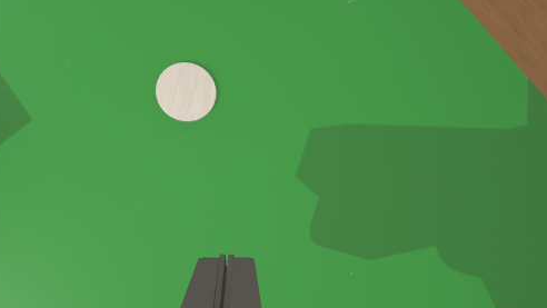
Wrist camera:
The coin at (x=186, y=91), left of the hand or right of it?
left
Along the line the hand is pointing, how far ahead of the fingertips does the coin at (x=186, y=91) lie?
roughly 79 mm
